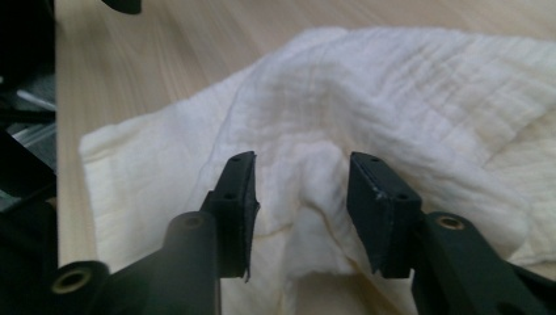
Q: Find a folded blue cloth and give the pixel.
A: The camera can't see the folded blue cloth from here.
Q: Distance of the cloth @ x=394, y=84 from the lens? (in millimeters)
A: About 113 mm
